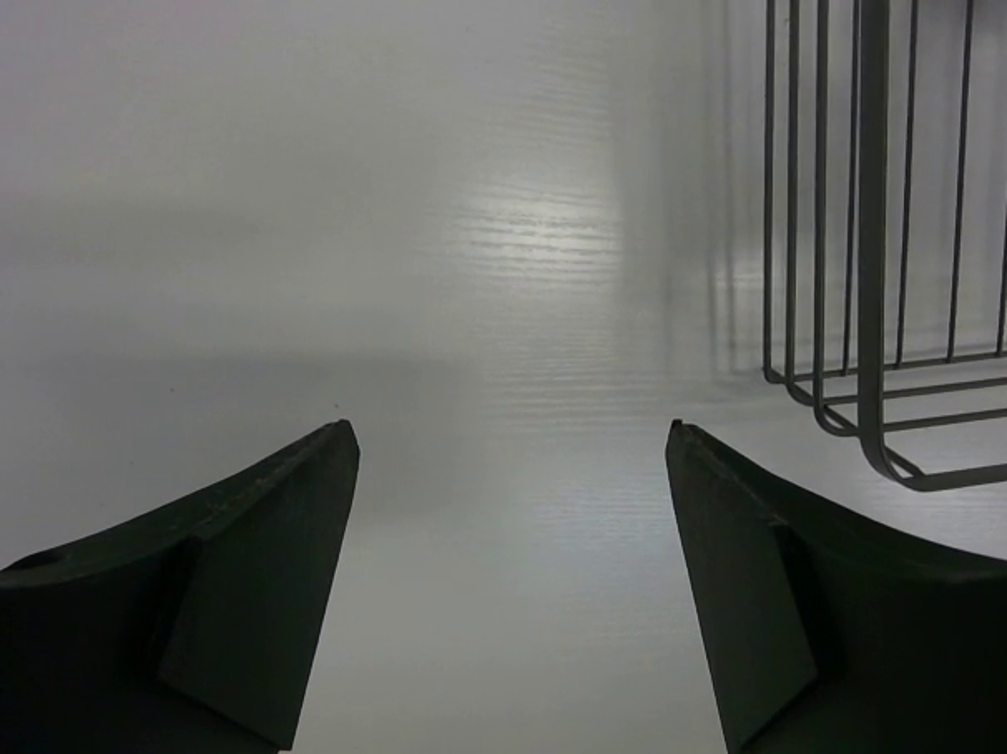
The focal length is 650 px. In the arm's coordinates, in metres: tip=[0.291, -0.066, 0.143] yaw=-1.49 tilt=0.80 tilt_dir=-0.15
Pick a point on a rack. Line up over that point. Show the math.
Rack: pixel (864, 206)
Where the gripper would land: (448, 369)
Gap right in the image ~ 0.113 m
Gap up in the image ~ 0.058 m
Image right, in the arm's axes = (cos(yaw), sin(yaw)) = (cos(-1.49), sin(-1.49)) = (0.081, -0.997)
Image up, in the arm's axes = (-sin(yaw), cos(yaw)) = (0.997, 0.081)
Move = gap right * image right + gap up * image up = 0.113 * (0.081, -0.997) + 0.058 * (0.997, 0.081) = (0.067, -0.108) m
Target = tip + move = (0.291, -0.066) + (0.067, -0.108) = (0.358, -0.174) m
Distance to move = sqrt(0.067**2 + (-0.108)**2) = 0.127 m
Lined up before the move (within 0.02 m)? 0.127 >= 0.02, so no
